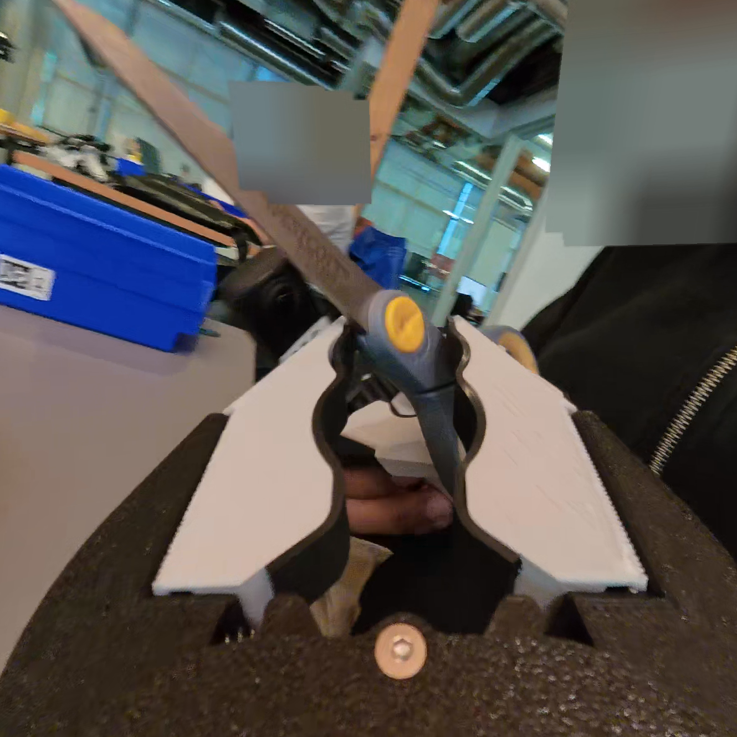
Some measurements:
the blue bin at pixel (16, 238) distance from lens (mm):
412
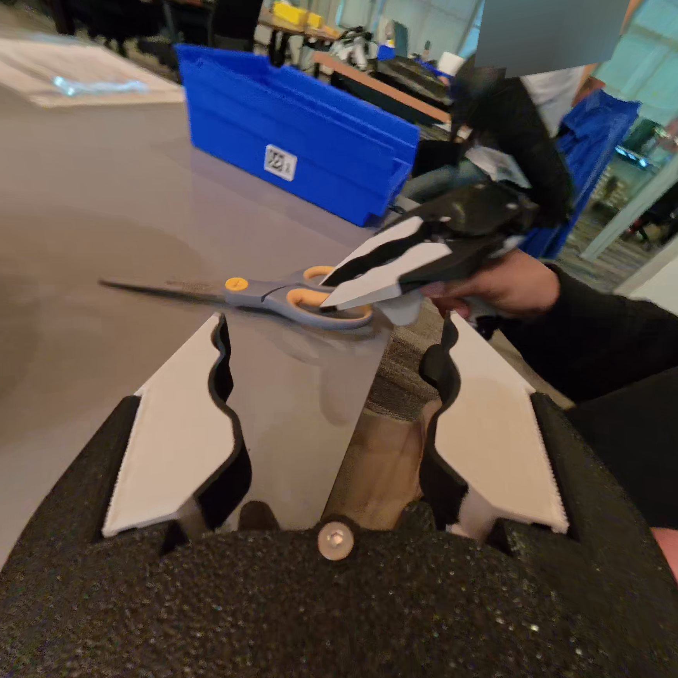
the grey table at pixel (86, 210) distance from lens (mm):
275
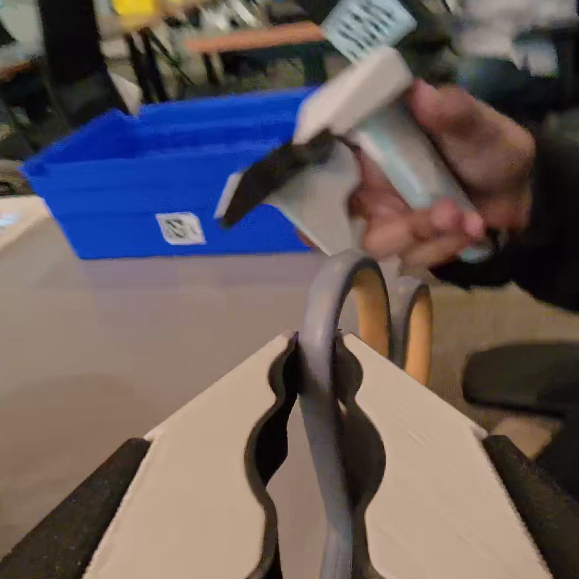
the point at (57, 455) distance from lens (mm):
336
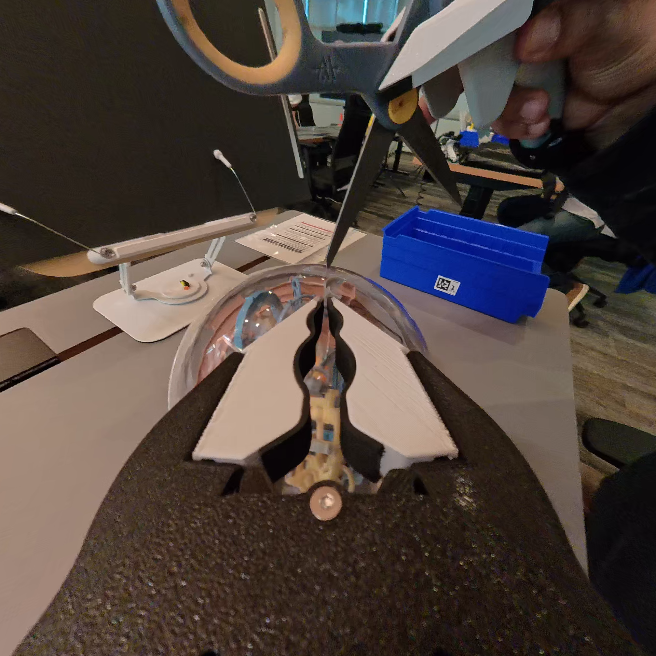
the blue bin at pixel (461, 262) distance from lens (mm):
473
